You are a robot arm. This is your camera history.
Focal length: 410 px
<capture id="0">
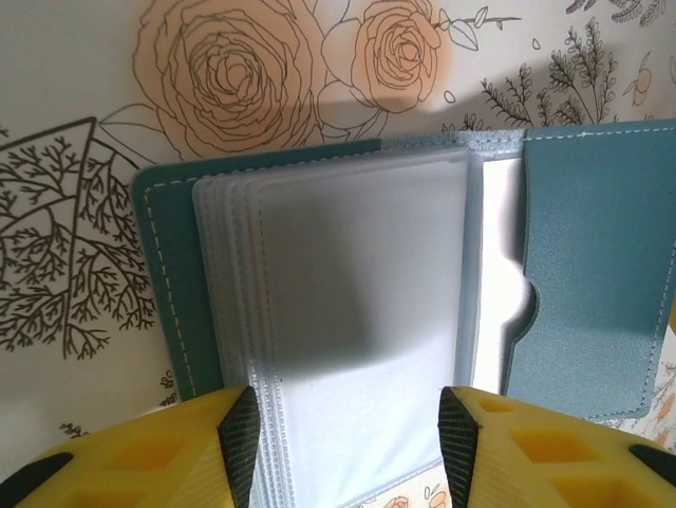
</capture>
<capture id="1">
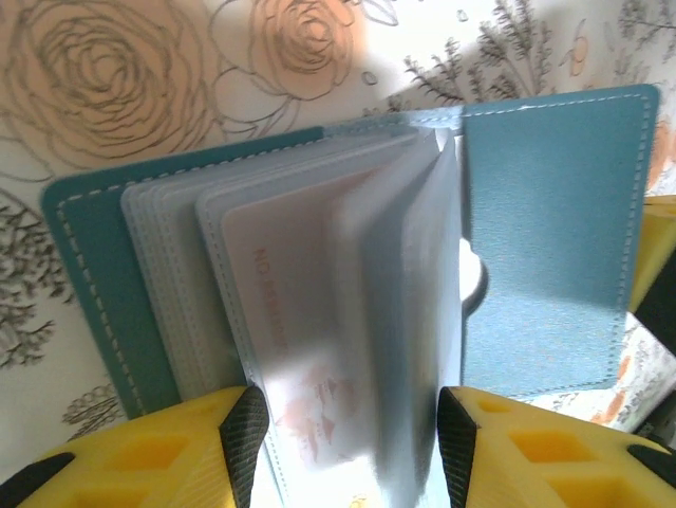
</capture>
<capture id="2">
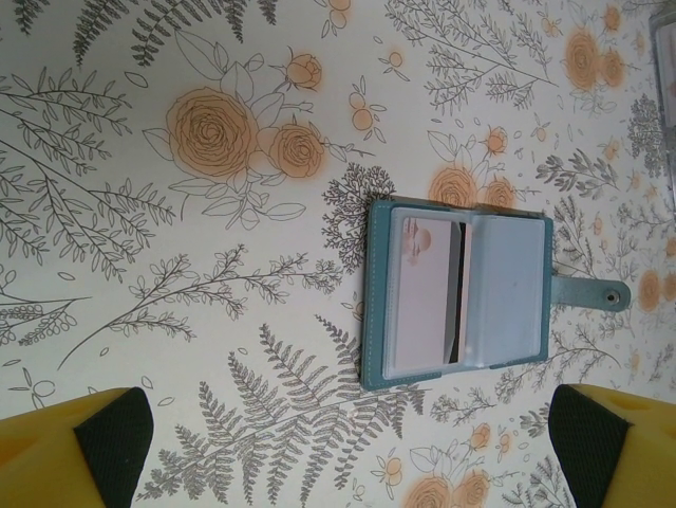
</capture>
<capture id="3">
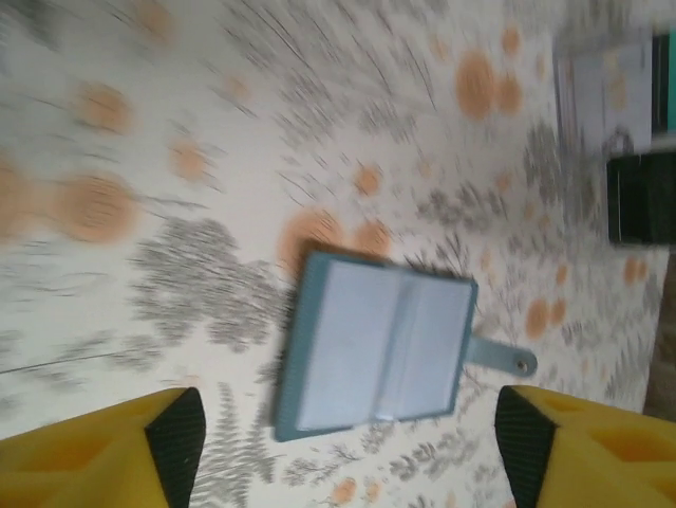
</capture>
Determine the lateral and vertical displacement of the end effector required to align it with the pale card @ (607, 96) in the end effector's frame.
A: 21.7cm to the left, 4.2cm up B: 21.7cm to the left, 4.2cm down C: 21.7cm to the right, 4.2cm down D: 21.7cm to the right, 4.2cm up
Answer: D
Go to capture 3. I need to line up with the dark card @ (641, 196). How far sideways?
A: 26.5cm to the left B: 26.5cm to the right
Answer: B
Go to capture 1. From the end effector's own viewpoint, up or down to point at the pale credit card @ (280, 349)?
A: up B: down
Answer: A
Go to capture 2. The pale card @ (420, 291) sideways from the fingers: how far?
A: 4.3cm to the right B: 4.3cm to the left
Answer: A
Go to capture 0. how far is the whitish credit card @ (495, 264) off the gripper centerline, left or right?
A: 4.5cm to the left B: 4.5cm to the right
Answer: B
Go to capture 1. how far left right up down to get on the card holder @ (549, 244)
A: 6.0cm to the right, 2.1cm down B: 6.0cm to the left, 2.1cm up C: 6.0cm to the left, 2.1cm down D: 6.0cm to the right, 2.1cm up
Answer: D
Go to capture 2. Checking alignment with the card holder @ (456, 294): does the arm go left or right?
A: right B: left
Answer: A
